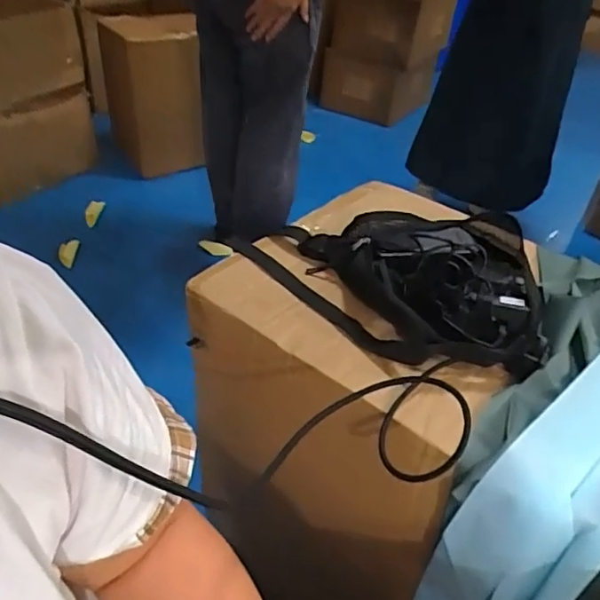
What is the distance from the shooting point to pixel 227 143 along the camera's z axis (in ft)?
5.081

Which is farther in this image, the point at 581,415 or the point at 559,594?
the point at 581,415

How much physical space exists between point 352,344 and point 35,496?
0.409 meters

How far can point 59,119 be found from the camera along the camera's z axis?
1.665 meters

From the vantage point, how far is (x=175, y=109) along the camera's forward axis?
5.387ft

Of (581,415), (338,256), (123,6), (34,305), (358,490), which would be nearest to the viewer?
(34,305)

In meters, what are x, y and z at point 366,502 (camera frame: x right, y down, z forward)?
(0.069, 0.211, 0.581)

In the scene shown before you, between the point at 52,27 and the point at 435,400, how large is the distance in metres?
1.511

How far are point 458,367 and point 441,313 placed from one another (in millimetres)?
58

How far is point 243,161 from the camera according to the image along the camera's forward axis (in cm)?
152.8

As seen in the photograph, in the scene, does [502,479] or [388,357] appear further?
[388,357]

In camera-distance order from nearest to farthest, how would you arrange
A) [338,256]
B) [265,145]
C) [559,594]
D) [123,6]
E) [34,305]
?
[34,305], [559,594], [338,256], [265,145], [123,6]

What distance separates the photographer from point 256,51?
120.7 cm

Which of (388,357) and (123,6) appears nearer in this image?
(388,357)

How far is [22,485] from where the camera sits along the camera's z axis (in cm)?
22.0

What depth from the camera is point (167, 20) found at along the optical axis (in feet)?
5.015

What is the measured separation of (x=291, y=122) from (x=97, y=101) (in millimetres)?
932

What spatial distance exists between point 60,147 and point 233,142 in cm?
56.9

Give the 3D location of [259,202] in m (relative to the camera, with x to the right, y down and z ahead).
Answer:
(-0.115, -0.277, 1.596)

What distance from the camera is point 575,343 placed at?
2.006ft

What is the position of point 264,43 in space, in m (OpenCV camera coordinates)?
(-0.073, -0.535, 1.170)

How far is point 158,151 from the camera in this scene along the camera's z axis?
1.801 metres

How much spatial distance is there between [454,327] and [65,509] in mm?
441
